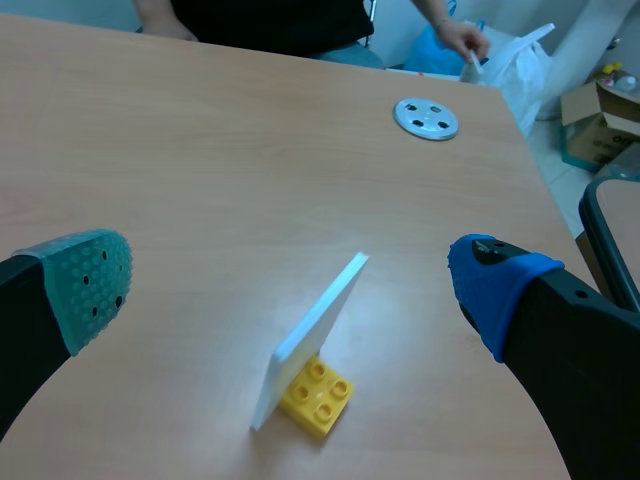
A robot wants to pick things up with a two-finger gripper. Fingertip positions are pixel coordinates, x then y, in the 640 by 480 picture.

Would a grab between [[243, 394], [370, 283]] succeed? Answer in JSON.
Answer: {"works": true}

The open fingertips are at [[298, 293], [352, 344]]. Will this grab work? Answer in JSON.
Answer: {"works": true}

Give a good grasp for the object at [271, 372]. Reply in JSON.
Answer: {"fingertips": [[288, 314], [337, 354]]}

